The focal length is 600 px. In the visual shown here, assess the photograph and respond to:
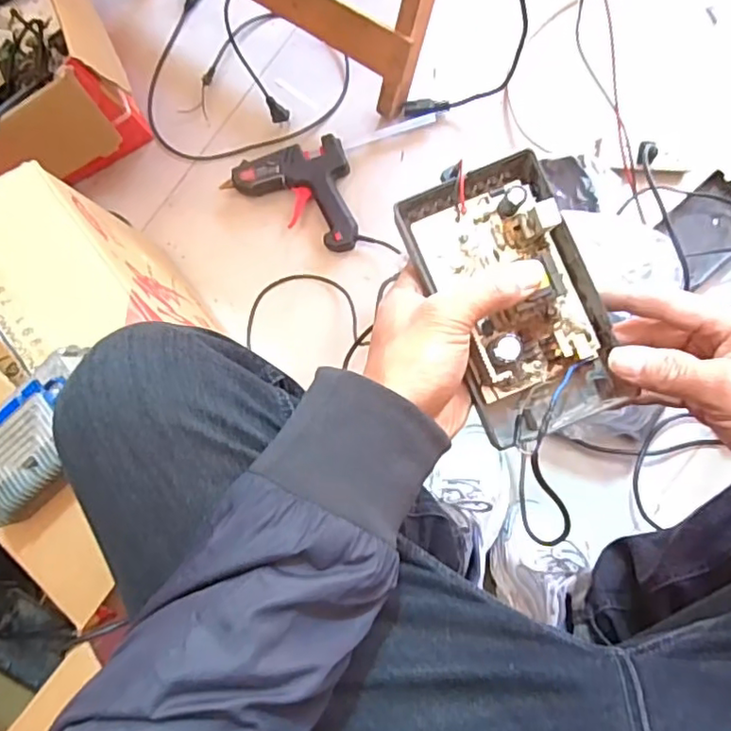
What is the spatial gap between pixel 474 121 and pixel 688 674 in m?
0.71

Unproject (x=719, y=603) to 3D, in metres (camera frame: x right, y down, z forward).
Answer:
(0.225, 0.151, 0.384)

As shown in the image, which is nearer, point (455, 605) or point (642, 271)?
point (455, 605)

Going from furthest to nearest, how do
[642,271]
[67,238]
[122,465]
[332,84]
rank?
[332,84] → [642,271] → [67,238] → [122,465]

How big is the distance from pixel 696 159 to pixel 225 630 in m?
0.78

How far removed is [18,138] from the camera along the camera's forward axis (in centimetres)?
70.5

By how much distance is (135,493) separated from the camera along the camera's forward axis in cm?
33.3

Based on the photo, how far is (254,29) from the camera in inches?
34.50

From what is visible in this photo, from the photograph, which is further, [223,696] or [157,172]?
[157,172]

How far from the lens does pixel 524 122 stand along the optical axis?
0.82 metres

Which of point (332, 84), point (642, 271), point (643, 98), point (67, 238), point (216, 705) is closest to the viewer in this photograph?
point (216, 705)

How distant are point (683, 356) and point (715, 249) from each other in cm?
51.4

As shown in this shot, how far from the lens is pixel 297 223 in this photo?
848mm

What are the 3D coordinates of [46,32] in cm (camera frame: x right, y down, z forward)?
(-44.8, -46.8, 84.9)

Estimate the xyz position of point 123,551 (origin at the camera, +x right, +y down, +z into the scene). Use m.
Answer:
(-0.137, 0.105, 0.340)

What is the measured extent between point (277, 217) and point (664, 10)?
0.58 metres

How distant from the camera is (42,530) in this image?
57.5cm

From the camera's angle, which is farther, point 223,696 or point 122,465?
point 122,465

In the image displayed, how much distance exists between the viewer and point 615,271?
707 millimetres

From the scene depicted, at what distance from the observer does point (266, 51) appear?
0.88m

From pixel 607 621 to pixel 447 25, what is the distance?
77.7cm

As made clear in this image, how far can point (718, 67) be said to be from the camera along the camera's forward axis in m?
0.78

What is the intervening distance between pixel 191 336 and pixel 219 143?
612mm
